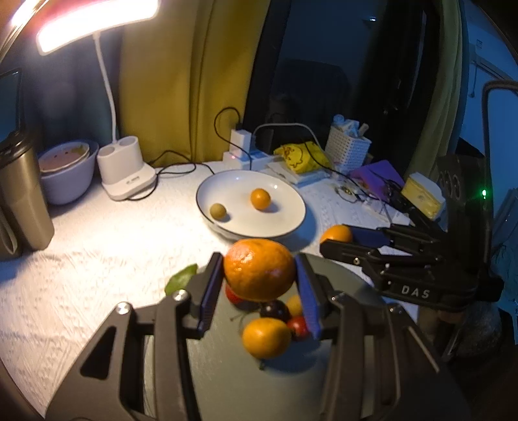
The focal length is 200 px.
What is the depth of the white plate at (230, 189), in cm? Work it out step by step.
Actual size ~ 17.5 cm
Edge pixels: (198, 206), (304, 202)
Apparent size = sqrt((304 - 198)**2 + (206 - 202)**2) = 106 px
Distance from the camera = focal length * actual size / apparent size = 200 * 17.5 / 106 = 33.0 cm
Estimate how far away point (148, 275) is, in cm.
20.1
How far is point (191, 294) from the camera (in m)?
0.081
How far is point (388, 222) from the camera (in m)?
0.376
